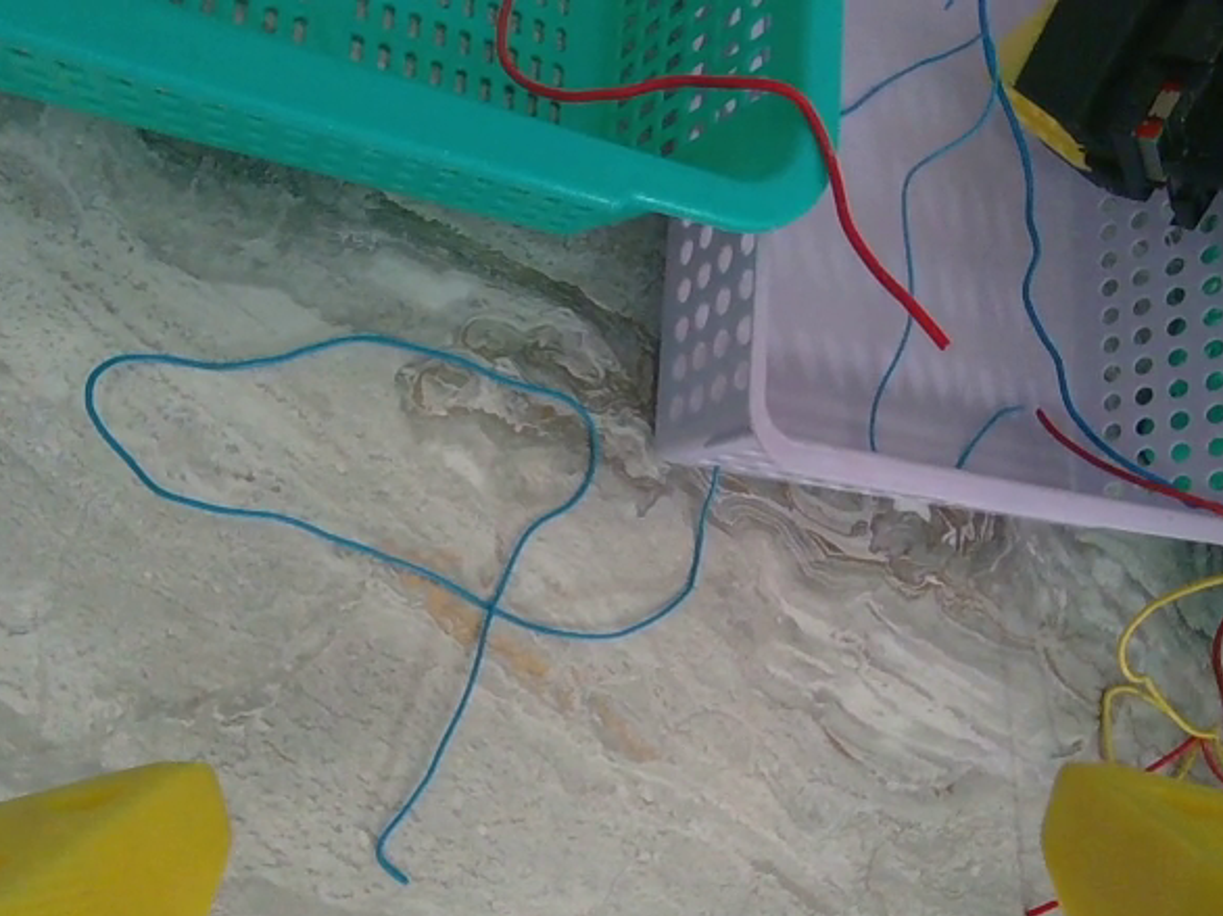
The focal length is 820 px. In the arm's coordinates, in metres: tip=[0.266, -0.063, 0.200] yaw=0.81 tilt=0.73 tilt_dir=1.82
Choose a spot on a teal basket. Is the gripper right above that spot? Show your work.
Teal basket: pixel (368, 92)
Spot straight below the gripper: (384, 696)
Offset right in the image ≈ -0.026 m
Offset up in the image ≈ 0.133 m
Image right, in the arm's axes = (cos(yaw), sin(yaw)) = (cos(0.81), sin(0.81)) = (0.689, 0.724)
Image up, in the arm's axes = (-sin(yaw), cos(yaw)) = (-0.724, 0.689)
Move = offset right · image right + offset up · image up = -0.026 · (0.689, 0.724) + 0.133 · (-0.724, 0.689) = (-0.114, 0.073) m
Target = tip + move = (0.266, -0.063) + (-0.114, 0.073) = (0.152, 0.010) m
Length of the move = √((-0.114)² + 0.073²) = 0.135 m
Lined up (within 0.02 m)? 0.135 ≥ 0.02, so no
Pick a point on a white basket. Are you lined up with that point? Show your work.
White basket: pixel (766, 422)
Spot straight below the gripper: (384, 696)
Offset right in the image ≈ 0.090 m
Offset up in the image ≈ 0.079 m
Image right, in the arm's axes = (cos(yaw), sin(yaw)) = (cos(0.81), sin(0.81)) = (0.689, 0.724)
Image up, in the arm's axes = (-sin(yaw), cos(yaw)) = (-0.724, 0.689)
Move = offset right · image right + offset up · image up = 0.090 · (0.689, 0.724) + 0.079 · (-0.724, 0.689) = (0.005, 0.120) m
Target = tip + move = (0.266, -0.063) + (0.005, 0.120) = (0.271, 0.057) m
Length of the move = √(0.005² + 0.120²) = 0.120 m
Lined up (within 0.02 m)? 0.120 ≥ 0.02, so no
